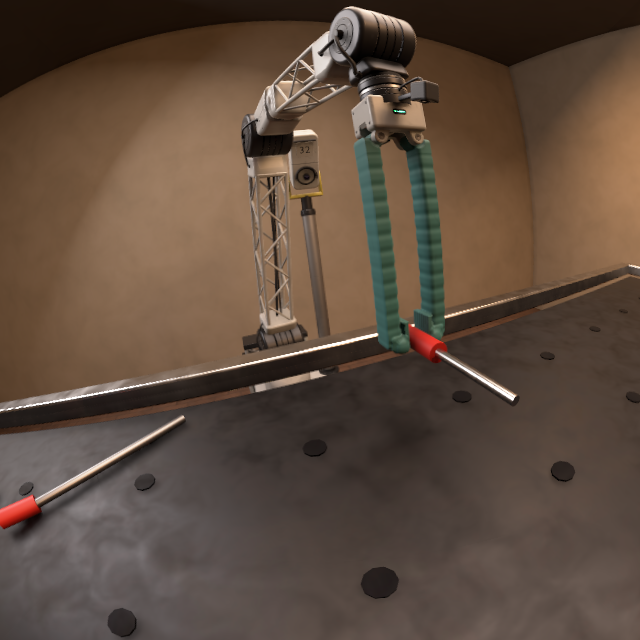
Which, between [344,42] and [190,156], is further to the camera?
[190,156]

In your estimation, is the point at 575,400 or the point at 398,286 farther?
the point at 398,286

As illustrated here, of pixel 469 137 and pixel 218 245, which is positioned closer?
pixel 218 245

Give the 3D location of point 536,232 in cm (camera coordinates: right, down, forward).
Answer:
(251.1, -101.5, 286.1)

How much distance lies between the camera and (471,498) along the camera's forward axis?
285 millimetres

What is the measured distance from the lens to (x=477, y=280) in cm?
281.0

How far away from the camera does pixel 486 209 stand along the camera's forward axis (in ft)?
8.641

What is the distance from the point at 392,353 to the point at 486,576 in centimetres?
247.6

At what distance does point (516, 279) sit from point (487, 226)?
0.786 m

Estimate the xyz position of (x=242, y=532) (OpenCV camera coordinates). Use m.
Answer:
(-0.088, 0.242, 0.285)

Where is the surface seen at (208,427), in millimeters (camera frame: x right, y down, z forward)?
(-196, 189, 494)

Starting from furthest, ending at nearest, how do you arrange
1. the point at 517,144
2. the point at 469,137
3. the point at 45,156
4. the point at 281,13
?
the point at 517,144
the point at 469,137
the point at 281,13
the point at 45,156

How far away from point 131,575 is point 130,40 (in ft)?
9.896

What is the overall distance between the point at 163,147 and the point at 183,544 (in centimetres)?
232.1

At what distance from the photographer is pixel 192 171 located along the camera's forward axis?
187.8cm

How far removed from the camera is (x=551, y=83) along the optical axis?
6.178ft

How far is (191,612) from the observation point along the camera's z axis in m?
0.181

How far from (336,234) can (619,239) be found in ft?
8.942

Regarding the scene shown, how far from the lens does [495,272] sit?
2.860 m

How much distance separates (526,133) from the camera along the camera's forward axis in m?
2.505

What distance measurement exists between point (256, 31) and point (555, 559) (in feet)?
9.899

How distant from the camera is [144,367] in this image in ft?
7.009

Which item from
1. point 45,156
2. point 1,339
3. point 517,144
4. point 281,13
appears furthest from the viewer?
point 517,144
